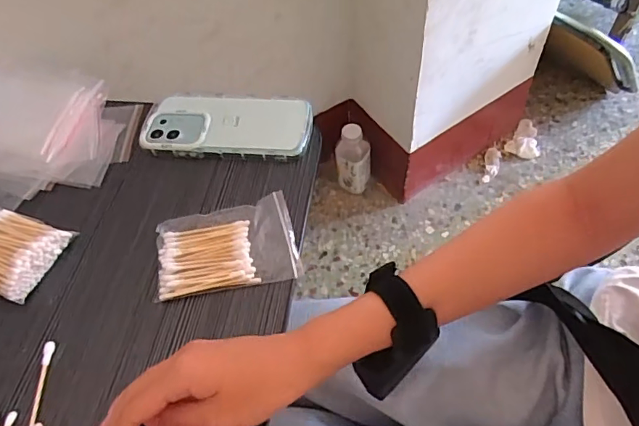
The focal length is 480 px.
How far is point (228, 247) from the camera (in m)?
0.40
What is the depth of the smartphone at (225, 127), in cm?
49.2
